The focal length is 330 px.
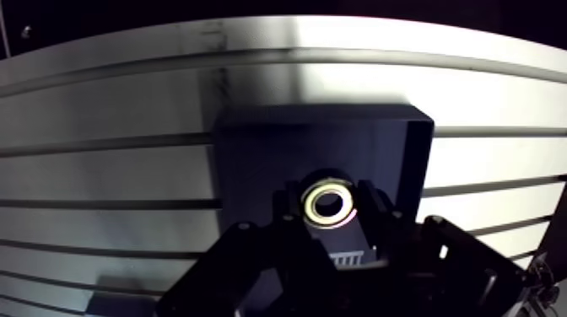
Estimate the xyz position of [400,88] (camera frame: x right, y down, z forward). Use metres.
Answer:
(0.082, -0.046, 0.190)

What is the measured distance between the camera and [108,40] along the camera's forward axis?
0.17m

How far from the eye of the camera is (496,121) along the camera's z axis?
200 mm

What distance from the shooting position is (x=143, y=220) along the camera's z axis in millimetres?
231

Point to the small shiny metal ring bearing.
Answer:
[310,204]

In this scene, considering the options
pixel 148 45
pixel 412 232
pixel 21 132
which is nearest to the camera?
pixel 412 232

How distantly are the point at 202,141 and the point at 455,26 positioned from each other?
7.20 inches

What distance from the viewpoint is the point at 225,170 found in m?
0.20

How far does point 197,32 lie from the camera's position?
173 millimetres

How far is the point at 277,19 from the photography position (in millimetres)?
171

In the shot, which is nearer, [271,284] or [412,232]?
[412,232]

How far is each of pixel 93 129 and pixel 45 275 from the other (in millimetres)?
194

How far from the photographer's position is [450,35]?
0.571ft

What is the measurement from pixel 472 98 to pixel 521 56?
58mm

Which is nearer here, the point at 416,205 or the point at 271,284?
the point at 416,205

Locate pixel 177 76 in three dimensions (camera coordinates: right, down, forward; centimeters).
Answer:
(-5.6, -5.1, 18.4)

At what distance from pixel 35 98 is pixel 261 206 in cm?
18.3

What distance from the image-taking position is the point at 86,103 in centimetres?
18.8
